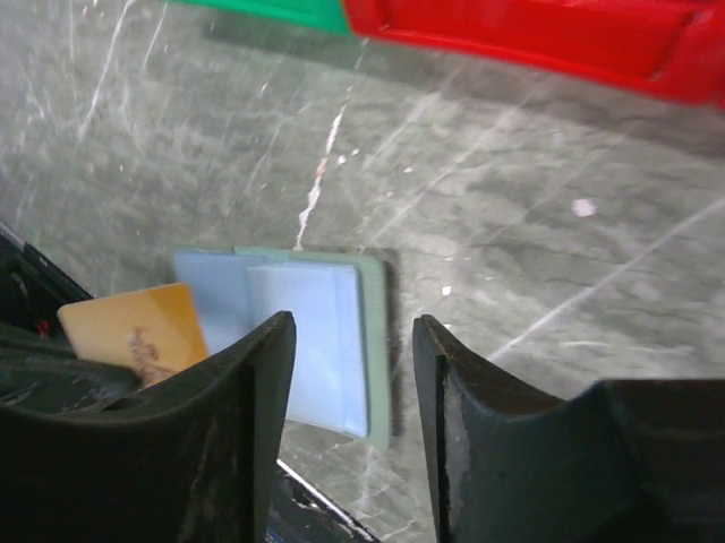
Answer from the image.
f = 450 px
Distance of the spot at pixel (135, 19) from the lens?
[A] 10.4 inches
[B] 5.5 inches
A
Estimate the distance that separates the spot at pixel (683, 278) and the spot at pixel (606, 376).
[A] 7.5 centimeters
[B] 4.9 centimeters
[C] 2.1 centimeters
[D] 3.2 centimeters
B
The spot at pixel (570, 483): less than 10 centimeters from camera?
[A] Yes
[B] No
A
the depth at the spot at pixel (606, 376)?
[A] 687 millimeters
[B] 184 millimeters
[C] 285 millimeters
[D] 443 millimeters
B
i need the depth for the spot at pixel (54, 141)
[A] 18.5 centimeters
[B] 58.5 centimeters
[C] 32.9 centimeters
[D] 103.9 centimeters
C
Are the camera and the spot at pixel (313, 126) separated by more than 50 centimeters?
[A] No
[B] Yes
A
